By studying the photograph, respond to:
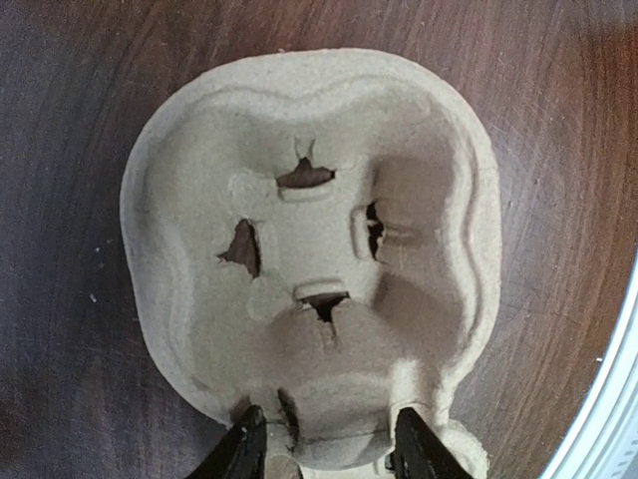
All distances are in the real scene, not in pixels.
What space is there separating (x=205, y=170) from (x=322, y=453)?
94 mm

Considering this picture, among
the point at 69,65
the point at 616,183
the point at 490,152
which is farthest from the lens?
the point at 616,183

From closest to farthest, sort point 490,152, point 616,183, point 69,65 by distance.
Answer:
1. point 490,152
2. point 69,65
3. point 616,183

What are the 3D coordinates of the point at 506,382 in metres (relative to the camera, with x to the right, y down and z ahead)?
(0.090, 0.067, 0.144)

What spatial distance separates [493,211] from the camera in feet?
0.28

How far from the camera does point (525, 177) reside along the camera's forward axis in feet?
0.43

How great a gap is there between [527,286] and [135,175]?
0.16m

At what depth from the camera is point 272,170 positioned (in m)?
0.11

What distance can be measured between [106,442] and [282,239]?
0.472ft

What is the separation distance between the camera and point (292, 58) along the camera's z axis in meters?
0.07

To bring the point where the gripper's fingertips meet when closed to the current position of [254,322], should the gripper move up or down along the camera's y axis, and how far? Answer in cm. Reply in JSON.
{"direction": "up", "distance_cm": 2.5}

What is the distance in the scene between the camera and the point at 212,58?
0.12 metres

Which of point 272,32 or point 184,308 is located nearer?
point 184,308

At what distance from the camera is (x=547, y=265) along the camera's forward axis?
0.14 m

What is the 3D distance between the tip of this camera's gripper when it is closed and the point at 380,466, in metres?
0.07

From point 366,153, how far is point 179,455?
0.16 m

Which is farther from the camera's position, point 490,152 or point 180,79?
point 180,79

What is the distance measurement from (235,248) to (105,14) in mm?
131

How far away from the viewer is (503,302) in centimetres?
13.8

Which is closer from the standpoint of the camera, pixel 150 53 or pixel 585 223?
pixel 150 53

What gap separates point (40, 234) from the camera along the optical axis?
115 millimetres

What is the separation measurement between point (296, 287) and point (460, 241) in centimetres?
6.4

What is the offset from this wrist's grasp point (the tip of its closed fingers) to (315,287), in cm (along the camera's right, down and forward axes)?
(-0.6, -3.8, 3.3)

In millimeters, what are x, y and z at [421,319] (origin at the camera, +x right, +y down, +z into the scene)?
(31, 23, 107)

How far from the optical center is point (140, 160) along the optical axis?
0.08 m

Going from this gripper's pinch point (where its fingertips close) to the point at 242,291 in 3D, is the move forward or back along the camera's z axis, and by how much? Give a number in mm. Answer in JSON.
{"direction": "forward", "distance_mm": 26}

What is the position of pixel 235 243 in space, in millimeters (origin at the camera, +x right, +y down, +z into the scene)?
(-35, -2, 125)
